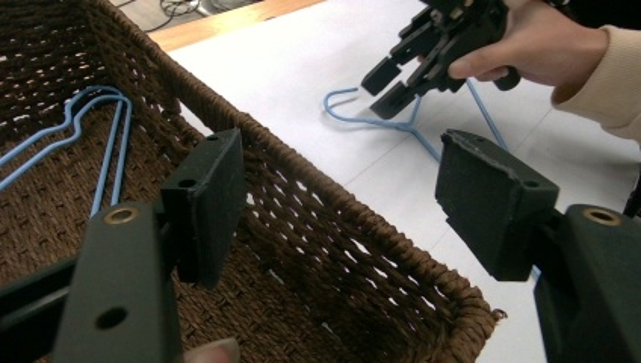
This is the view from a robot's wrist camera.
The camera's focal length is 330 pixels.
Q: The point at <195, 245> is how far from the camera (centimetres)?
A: About 7.9 centimetres.
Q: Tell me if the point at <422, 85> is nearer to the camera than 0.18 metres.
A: No.
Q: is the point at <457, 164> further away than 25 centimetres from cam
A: No.
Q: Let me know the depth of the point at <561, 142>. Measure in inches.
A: About 14.7 inches.
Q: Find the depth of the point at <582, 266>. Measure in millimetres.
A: About 62 millimetres.
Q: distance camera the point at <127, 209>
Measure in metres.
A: About 0.077 metres.
